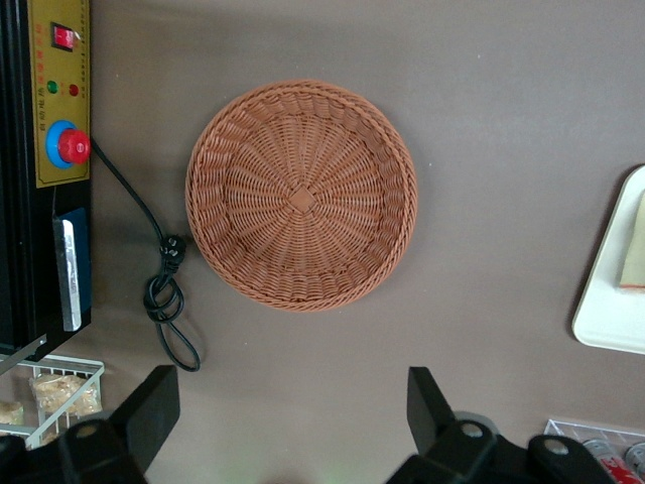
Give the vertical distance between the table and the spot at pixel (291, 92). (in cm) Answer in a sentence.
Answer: Relative to the table, the height of the spot at pixel (291, 92) is 5.4 centimetres.
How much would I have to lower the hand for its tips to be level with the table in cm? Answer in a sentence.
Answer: The tool tip's height over the table is 39.9 centimetres.
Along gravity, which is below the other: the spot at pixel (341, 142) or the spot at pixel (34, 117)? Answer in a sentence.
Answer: Of the spot at pixel (341, 142) and the spot at pixel (34, 117), the spot at pixel (341, 142) is lower.
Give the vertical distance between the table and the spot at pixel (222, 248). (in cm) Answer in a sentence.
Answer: The spot at pixel (222, 248) is 3.5 centimetres above the table.
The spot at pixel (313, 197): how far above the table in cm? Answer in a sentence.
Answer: Relative to the table, the height of the spot at pixel (313, 197) is 1.8 centimetres.
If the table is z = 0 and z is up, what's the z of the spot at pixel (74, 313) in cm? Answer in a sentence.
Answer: Relative to the table, the height of the spot at pixel (74, 313) is 10.3 centimetres.
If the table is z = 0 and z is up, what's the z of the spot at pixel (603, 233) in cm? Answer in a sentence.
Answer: Measured up from the table, the spot at pixel (603, 233) is at 0.0 centimetres.
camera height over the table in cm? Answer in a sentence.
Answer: The lens's height over the table is 54.0 centimetres.
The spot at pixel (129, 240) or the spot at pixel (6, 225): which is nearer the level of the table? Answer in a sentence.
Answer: The one that's lower is the spot at pixel (129, 240).
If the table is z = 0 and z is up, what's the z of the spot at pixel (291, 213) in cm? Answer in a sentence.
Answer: The spot at pixel (291, 213) is 1.6 centimetres above the table.
